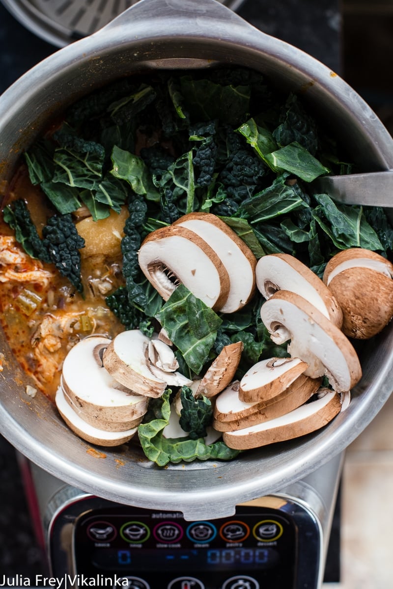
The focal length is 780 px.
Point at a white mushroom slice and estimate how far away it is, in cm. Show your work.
Position in the image: (287, 423)
Endpoints: (228, 445), (340, 403)
Apparent size = sqrt((340 - 228)^2 + (445 - 403)^2) = 120 px
Real size: about 6.0 cm
Distance = focal length * real size / apparent size = 780 * 6.0 / 120 = 39.0 cm
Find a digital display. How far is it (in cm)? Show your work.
Position in the image: (186, 559)
Endpoints: (92, 559), (278, 557)
Apparent size = sqrt((278 - 92)^2 + (559 - 557)^2) = 186 px
Real size: about 10.6 cm
Distance = focal length * real size / apparent size = 780 * 10.6 / 186 = 44.5 cm
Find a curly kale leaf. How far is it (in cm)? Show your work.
Position in the image: (176, 444)
Endpoints: (140, 424), (234, 457)
Apparent size = sqrt((234 - 140)^2 + (457 - 424)^2) = 100 px
Real size: about 5.3 cm
Distance = focal length * real size / apparent size = 780 * 5.3 / 100 = 41.3 cm
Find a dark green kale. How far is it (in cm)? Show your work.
Position in the image: (133, 250)
Endpoints: (132, 304), (135, 194)
Apparent size = sqrt((135 - 132)^2 + (304 - 194)^2) = 110 px
Real size: about 6.1 cm
Distance = focal length * real size / apparent size = 780 * 6.1 / 110 = 43.3 cm
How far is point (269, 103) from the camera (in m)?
0.422
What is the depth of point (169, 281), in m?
0.429
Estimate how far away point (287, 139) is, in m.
0.411
